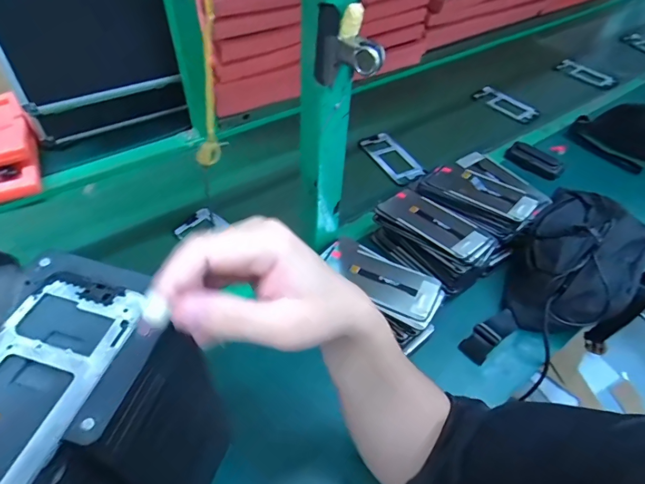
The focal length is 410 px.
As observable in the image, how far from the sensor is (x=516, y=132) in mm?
1061

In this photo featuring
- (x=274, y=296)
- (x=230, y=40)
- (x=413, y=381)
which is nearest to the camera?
(x=274, y=296)

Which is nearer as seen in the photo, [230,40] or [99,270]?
[99,270]

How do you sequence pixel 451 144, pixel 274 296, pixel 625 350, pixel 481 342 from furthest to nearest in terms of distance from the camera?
pixel 625 350, pixel 451 144, pixel 481 342, pixel 274 296

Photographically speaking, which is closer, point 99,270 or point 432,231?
point 99,270

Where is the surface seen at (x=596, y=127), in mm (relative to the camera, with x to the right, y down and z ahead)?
(609, -253, 913)

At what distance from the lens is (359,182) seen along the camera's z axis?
746 mm

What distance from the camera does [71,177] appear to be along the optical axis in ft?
2.454

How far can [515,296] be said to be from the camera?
597mm

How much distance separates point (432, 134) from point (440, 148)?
2.20 inches

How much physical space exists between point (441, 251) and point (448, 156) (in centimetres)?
82.5

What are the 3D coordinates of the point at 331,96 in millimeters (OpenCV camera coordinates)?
(9, -153, 432)

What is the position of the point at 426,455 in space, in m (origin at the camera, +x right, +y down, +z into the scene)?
(0.091, 0.187, 0.360)

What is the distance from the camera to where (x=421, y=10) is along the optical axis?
1.014 meters

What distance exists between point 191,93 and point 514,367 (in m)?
0.709

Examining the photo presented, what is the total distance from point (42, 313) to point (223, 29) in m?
0.634

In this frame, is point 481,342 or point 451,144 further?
point 451,144

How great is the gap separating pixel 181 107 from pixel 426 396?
2.396 ft

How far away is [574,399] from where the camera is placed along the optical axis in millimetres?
1328

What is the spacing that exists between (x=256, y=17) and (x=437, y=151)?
0.800 meters

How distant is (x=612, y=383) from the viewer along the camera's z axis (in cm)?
136.3

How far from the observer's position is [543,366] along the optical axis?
1.752ft

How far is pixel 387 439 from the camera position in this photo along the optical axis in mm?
350
